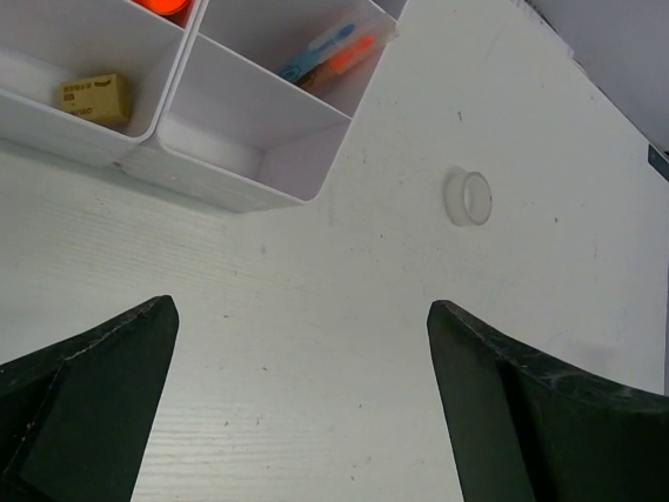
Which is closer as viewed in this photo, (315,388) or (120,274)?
(120,274)

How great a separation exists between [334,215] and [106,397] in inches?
10.52

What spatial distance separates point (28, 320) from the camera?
0.753 feet

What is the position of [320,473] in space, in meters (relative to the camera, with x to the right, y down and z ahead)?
(-0.011, 0.165, 0.338)

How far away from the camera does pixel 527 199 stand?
0.529m

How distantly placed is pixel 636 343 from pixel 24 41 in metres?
0.813

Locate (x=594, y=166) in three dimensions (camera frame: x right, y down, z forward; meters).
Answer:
(0.353, -0.115, 0.638)

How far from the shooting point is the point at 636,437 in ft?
0.174

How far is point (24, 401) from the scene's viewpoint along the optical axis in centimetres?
7.2

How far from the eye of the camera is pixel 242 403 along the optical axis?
302mm

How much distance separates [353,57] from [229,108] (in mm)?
73

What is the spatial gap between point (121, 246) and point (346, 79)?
159 millimetres

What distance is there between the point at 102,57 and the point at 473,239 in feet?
1.176

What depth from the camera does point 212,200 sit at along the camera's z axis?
285 mm

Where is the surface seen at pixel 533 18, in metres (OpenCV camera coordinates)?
(0.237, -0.278, 0.559)

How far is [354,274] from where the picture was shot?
1.204 feet

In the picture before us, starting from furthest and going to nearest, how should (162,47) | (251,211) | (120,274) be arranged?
(251,211), (120,274), (162,47)

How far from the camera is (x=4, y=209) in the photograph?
22.5 centimetres

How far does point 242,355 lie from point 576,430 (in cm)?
26.1

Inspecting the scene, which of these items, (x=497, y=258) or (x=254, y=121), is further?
(x=497, y=258)

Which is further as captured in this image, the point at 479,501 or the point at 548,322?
the point at 548,322

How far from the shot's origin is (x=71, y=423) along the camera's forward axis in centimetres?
8.7

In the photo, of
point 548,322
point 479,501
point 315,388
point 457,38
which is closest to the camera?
point 479,501
